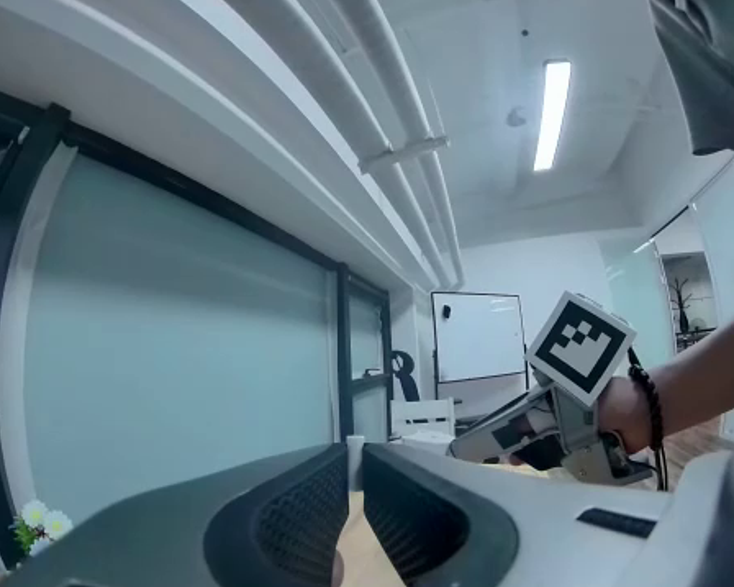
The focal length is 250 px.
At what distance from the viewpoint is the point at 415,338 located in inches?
92.86

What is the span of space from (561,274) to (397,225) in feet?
7.981

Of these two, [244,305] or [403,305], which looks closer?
[244,305]

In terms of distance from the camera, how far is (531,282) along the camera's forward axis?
2.811m

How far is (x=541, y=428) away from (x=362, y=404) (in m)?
1.874

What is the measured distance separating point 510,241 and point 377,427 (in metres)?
2.808

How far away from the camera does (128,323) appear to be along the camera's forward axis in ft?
1.889

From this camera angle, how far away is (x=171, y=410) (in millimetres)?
636

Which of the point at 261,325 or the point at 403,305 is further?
the point at 403,305

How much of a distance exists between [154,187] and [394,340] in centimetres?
218.3

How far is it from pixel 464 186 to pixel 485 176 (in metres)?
0.287

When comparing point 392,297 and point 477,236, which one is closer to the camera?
point 392,297

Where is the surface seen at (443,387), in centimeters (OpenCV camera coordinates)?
(80.3, 96.9, 238.3)

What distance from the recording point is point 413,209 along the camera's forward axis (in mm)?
1543

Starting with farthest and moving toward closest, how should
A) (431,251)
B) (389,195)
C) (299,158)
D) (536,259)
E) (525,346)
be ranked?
(536,259) → (525,346) → (431,251) → (389,195) → (299,158)

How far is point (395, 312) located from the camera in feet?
8.101

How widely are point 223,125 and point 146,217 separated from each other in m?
0.411

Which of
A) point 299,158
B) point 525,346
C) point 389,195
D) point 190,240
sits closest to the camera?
point 190,240

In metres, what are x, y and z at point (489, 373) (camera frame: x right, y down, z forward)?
(1.248, 0.783, 2.272)

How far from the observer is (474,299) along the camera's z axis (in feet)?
8.089

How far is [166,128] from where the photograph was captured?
546mm

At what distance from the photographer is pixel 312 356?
141.1 centimetres

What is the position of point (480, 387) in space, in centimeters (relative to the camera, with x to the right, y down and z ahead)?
(124.0, 99.2, 239.8)
